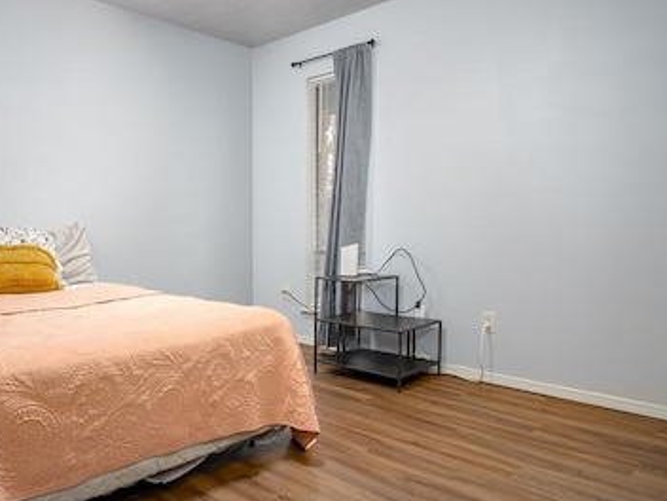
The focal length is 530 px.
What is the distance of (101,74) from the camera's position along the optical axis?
11.9 ft

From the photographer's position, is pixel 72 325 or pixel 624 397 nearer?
pixel 72 325

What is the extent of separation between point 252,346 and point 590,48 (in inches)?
94.9

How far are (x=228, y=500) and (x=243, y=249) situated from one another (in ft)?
9.78

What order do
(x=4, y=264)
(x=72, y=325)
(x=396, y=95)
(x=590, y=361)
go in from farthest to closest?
(x=396, y=95), (x=590, y=361), (x=4, y=264), (x=72, y=325)

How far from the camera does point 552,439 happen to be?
2.59m

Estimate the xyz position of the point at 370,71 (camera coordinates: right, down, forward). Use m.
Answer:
(0.23, -1.26, 3.95)

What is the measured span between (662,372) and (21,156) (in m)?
3.83

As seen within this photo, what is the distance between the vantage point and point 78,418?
1.58m

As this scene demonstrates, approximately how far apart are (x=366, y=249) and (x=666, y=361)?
6.14 feet

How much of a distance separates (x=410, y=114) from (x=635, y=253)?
1.60m

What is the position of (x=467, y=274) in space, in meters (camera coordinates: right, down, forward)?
(0.82, 0.16, 3.56)

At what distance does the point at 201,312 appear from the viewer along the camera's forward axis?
2.31 metres

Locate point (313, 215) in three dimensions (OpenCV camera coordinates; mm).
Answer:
(-192, -276, 4420)

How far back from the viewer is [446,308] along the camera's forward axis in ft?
12.0

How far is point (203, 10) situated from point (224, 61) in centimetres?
67

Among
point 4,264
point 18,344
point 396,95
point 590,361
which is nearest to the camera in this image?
point 18,344

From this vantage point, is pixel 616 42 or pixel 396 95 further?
pixel 396 95

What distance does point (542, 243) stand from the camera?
3280mm

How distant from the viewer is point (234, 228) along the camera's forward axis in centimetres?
460

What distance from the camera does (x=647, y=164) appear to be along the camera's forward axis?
296 centimetres

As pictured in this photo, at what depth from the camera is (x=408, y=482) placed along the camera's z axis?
2.09 m

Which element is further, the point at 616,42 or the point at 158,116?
the point at 158,116
